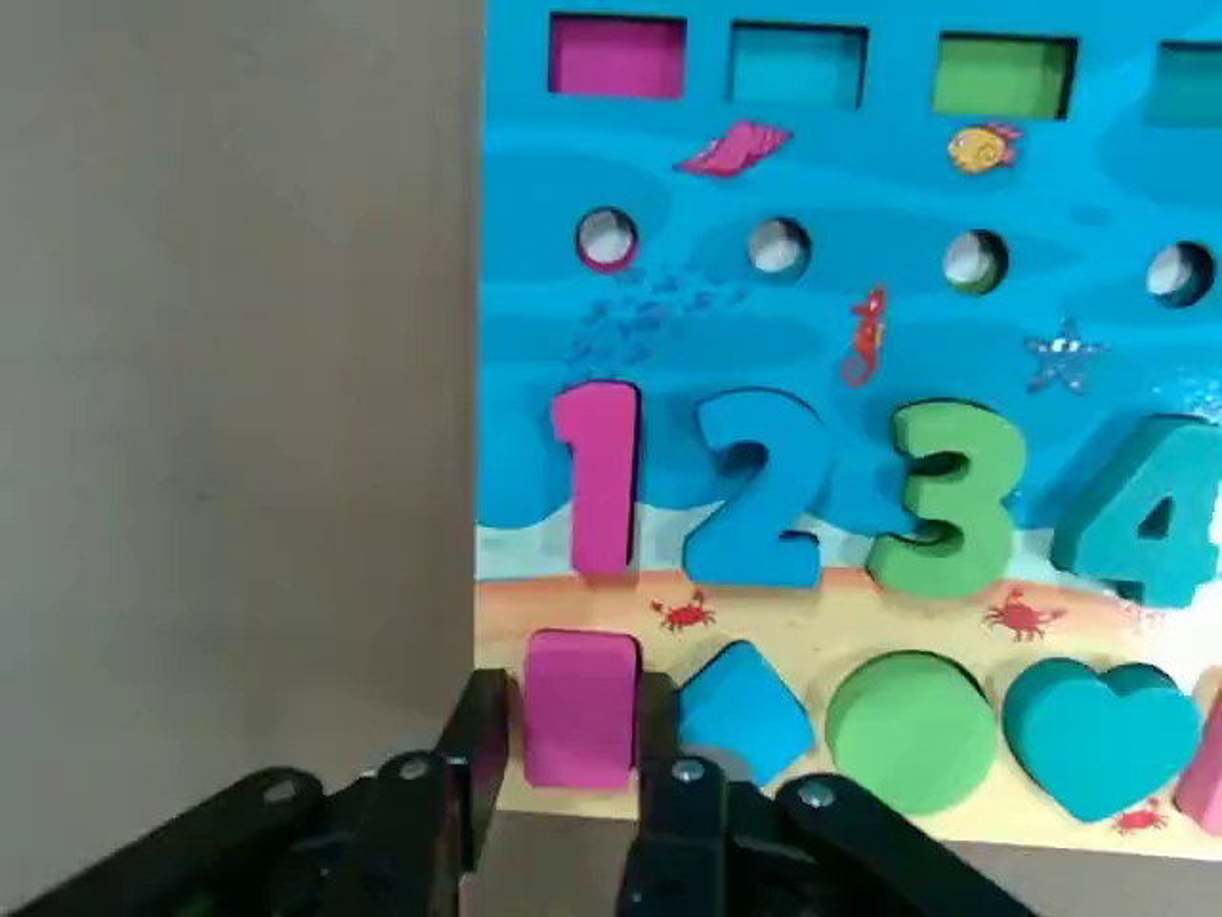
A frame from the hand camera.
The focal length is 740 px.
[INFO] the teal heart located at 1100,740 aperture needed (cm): 4
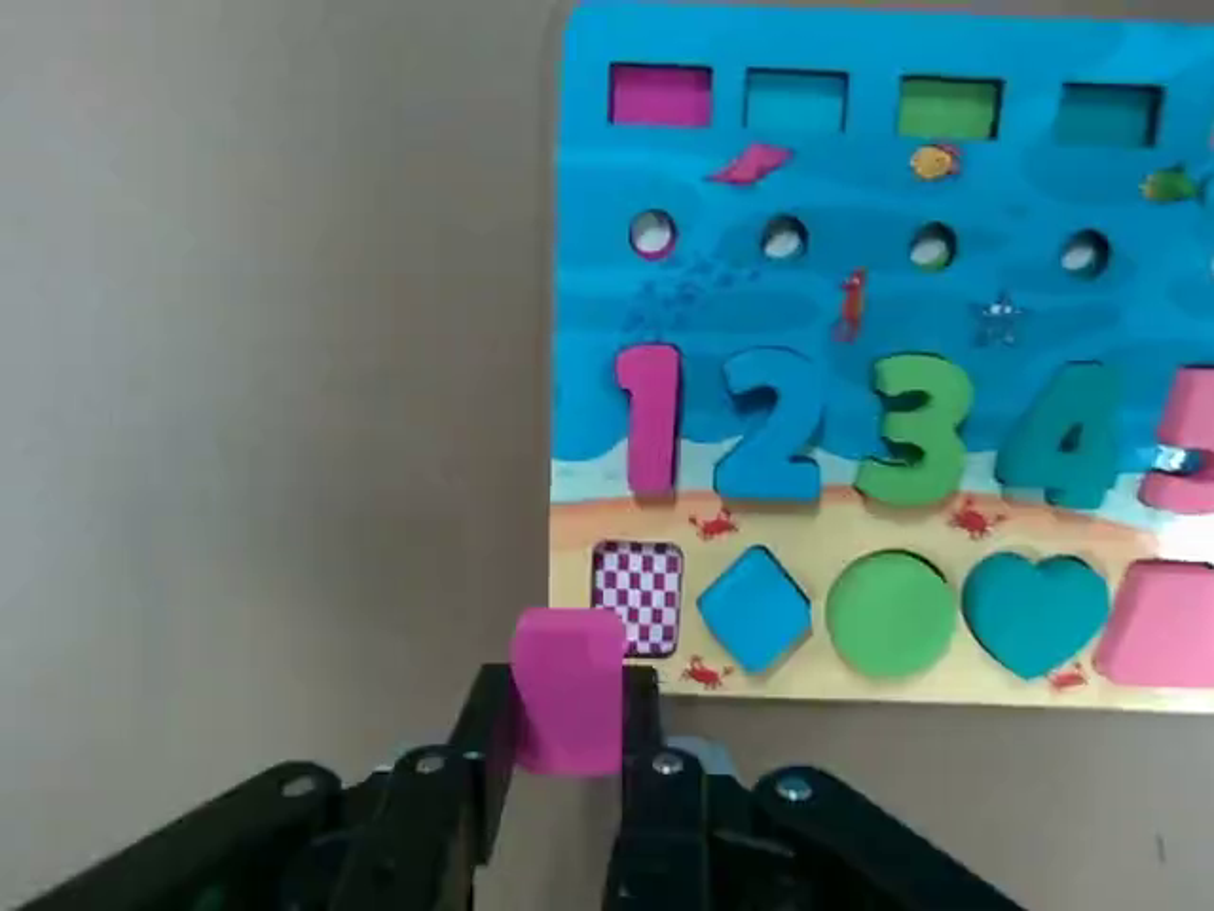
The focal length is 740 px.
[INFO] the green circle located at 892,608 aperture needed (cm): 3
